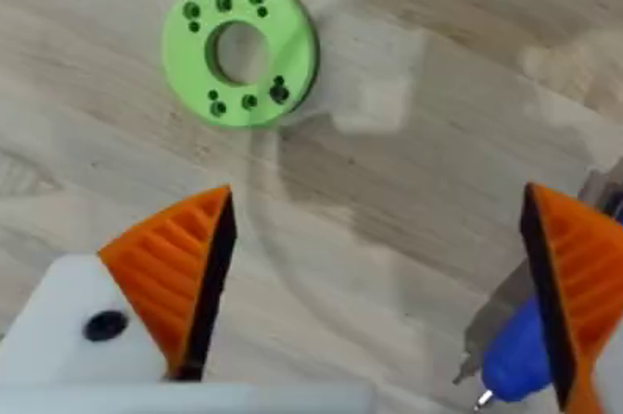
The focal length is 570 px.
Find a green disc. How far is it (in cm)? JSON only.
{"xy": [226, 0], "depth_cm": 33.1}
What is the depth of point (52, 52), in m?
0.35
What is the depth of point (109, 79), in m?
0.35
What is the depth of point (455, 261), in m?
0.38
